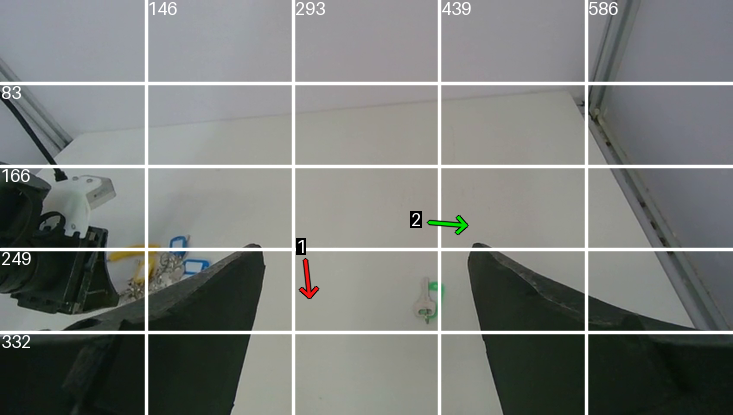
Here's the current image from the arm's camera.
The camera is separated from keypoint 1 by 465 millimetres.
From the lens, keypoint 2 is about 507 millimetres away.
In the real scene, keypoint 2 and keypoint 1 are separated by 227 millimetres, point to point.
